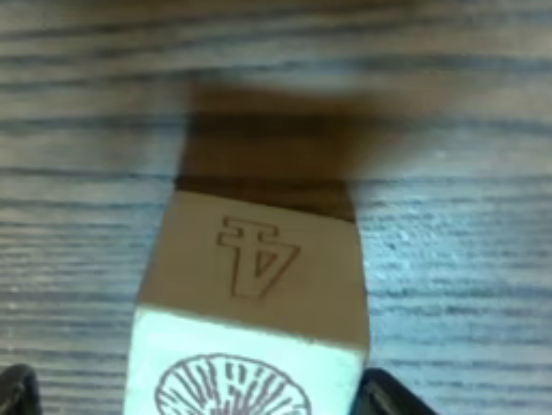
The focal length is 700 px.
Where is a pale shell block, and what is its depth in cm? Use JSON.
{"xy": [252, 317], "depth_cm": 9.2}
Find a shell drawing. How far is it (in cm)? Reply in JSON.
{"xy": [228, 398], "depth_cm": 9.6}
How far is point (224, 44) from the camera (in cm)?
10.3
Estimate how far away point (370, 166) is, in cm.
10.8
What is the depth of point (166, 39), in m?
0.10
